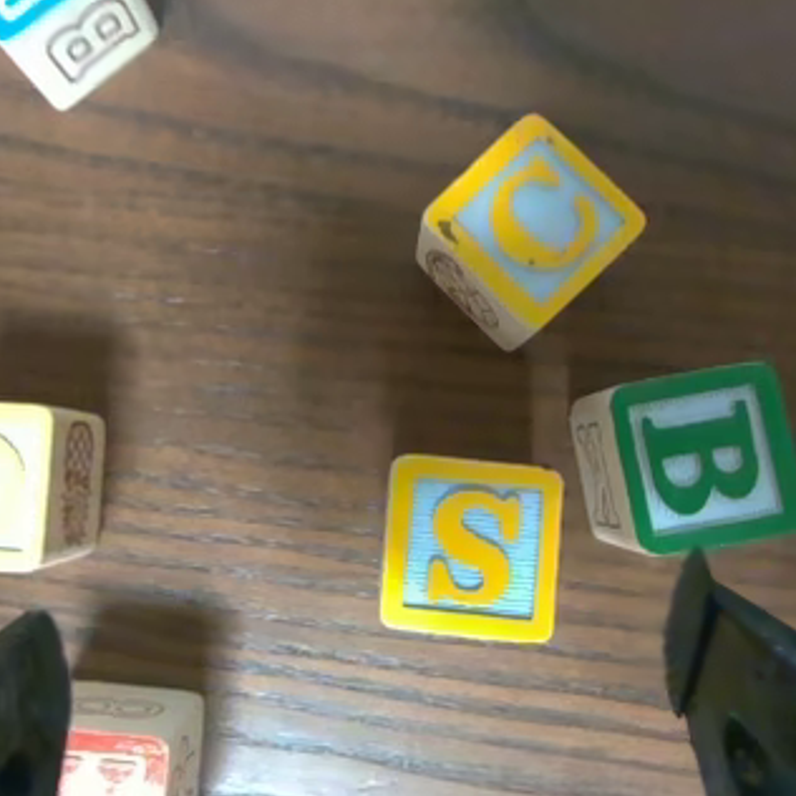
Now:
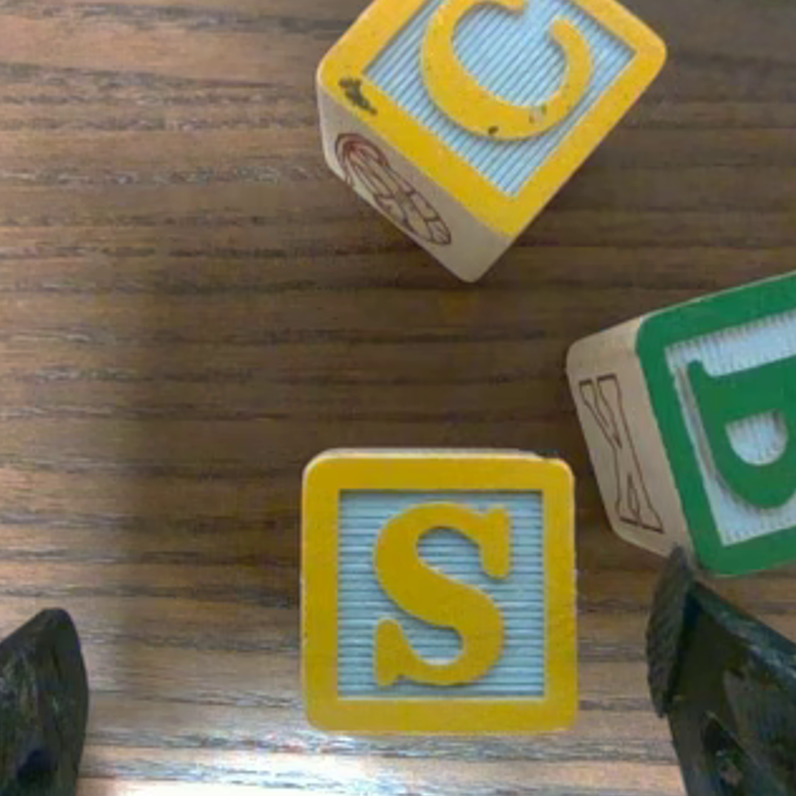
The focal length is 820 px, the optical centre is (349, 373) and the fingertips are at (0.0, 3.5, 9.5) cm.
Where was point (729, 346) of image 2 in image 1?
[669, 410]
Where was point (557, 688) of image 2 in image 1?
[542, 613]
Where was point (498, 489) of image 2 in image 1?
[515, 486]
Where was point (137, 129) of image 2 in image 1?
[289, 227]
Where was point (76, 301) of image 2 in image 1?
[237, 339]
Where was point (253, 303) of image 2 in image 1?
[358, 353]
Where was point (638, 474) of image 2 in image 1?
[608, 490]
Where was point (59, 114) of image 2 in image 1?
[235, 211]
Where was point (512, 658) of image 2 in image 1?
[515, 591]
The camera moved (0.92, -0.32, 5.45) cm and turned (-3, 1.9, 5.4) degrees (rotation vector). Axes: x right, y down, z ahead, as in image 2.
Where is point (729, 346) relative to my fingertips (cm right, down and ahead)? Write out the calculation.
Match in image 1: (669, 410)
Lens distortion: small
Corrected for the turn = (669, 410) rotated by (3, -1.9, -5.4) degrees = (638, 338)
Shift in x = 638 - 729 = -91 px
Pixels from centre = 638 - 349 = 289 px
Depth = (focal length * move right - pixels from centre * move ahead) / shift = (820 * 0.92 - 289 * 5.45) / (-91) = (754.4 - 1575.05) / (-91) = -820.65 / (-91) = 9.0 cm
Right of the camera = (x - centre x) * depth / focal length = (729 - 349) * 9.0 / 820 = 4.2 cm
Down from the camera = (y - centre y) * depth / focal length = (346 - 373) * 9.0 / 820 = -0.3 cm
Offset = (right, down, depth) - fingertips = (4.2, -0.3, 9.0) - (0.0, 3.5, 9.5) = (4.2, -3.8, -0.5) cm
Between the fingers? no
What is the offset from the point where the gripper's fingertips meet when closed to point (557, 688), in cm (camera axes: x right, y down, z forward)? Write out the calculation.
Match in image 1: (542, 613)
Lens distortion: small
Corrected for the turn = (542, 613) rotated by (3, -1.9, -5.4) degrees = (530, 548)
Shift in y = 548 - 688 = -140 px
Pixels from centre = 548 - 373 = 175 px
Depth = (focal length * move down - pixels from centre * move ahead) / shift = (820 * (-0.32) - 175 * 5.45) / (-140) = (-262.4 - 953.75) / (-140) = -1216.15 / (-140) = 8.7 cm
Right of the camera = (x - centre x) * depth / focal length = (557 - 349) * 8.7 / 820 = 2.2 cm
Down from the camera = (y - centre y) * depth / focal length = (688 - 373) * 8.7 / 820 = 3.3 cm
Offset = (right, down, depth) - fingertips = (2.2, 3.3, 8.7) - (0.0, 3.5, 9.5) = (2.2, -0.2, -0.8) cm
Between the fingers? maybe
